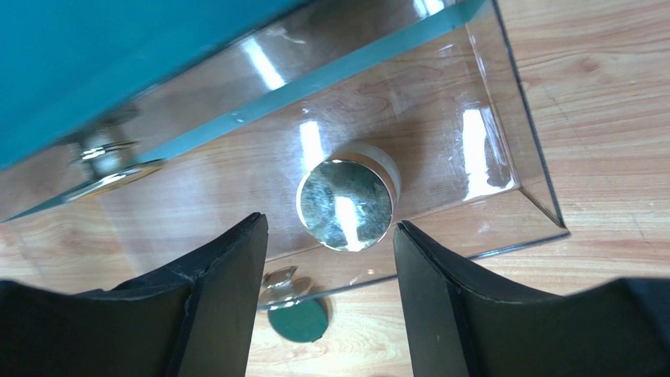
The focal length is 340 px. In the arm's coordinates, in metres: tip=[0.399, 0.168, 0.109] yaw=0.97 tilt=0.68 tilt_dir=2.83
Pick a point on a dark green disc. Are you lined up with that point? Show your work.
Dark green disc: at (297, 320)
Spot straight below the gripper: (341, 209)
Gap right in the picture ≈ -0.051 m
Gap up in the picture ≈ -0.118 m
Picture right, in the arm's axes = (cos(yaw), sin(yaw)) = (cos(0.97), sin(0.97)) = (0.565, 0.825)
Picture up, in the arm's axes = (-sin(yaw), cos(yaw)) = (-0.825, 0.565)
Move = gap right * picture right + gap up * picture up = -0.051 * (0.565, 0.825) + (-0.118) * (-0.825, 0.565) = (0.069, -0.109) m
Goal = tip + move = (0.399, 0.168) + (0.069, -0.109) = (0.468, 0.059) m
Distance to move = sqrt(0.069^2 + (-0.109)^2) = 0.129 m
Lined up (within 0.02 m)? 0.129 >= 0.02, so no
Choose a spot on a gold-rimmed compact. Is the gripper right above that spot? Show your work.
Gold-rimmed compact: at (346, 202)
Spot straight below the gripper: (341, 209)
Gap right in the picture ≈ 0.003 m
Gap up in the picture ≈ 0.003 m
Picture right, in the arm's axes = (cos(yaw), sin(yaw)) = (cos(0.97), sin(0.97)) = (0.565, 0.825)
Picture up, in the arm's axes = (-sin(yaw), cos(yaw)) = (-0.825, 0.565)
Move = gap right * picture right + gap up * picture up = 0.003 * (0.565, 0.825) + 0.003 * (-0.825, 0.565) = (-0.001, 0.004) m
Goal = tip + move = (0.399, 0.168) + (-0.001, 0.004) = (0.398, 0.172) m
Distance to move = sqrt((-0.001)^2 + 0.004^2) = 0.004 m
Lined up (within 0.02 m)? 0.004 < 0.02, so yes
